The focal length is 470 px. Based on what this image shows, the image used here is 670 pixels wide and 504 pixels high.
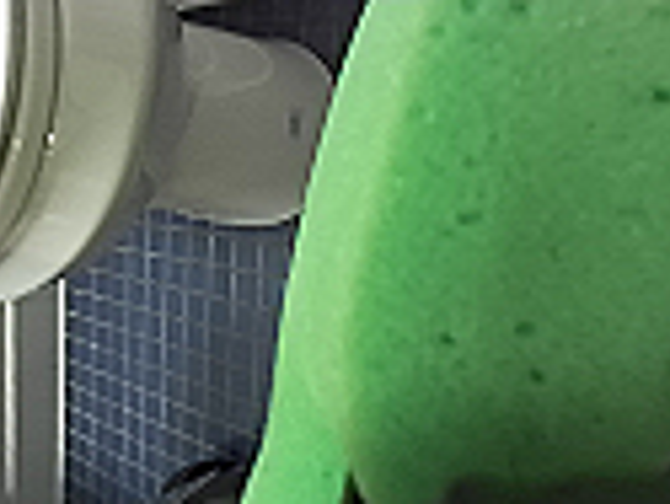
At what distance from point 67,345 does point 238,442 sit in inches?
18.48

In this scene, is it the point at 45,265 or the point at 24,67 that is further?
the point at 45,265

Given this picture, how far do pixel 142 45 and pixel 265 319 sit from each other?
0.506m

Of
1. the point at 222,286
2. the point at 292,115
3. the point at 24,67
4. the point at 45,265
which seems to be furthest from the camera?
the point at 222,286

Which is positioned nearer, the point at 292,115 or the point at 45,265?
the point at 45,265

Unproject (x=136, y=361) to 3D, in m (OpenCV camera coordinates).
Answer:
(-0.368, 0.204, 0.852)

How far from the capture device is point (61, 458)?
0.995 metres

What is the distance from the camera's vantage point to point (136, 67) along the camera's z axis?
9.70 inches

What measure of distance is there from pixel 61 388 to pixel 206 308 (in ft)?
1.570

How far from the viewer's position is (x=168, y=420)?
823mm

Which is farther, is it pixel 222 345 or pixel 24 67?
pixel 222 345

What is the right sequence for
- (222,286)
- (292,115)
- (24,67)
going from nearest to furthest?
(24,67) < (292,115) < (222,286)

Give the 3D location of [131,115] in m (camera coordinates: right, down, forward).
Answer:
(-0.112, -0.075, 0.254)

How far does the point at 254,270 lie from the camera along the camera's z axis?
27.95 inches

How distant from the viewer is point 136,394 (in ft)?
2.819

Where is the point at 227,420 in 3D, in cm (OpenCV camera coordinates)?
(-17.5, 27.6, 75.5)

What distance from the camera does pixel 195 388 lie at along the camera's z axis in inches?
30.85

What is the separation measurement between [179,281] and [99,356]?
0.930ft

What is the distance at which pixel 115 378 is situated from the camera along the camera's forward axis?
88.6 centimetres

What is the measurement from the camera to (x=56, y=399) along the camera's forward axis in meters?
0.974

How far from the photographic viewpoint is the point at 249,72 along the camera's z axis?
0.493 meters

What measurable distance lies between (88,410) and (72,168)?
0.852m

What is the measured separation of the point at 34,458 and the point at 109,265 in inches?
18.13
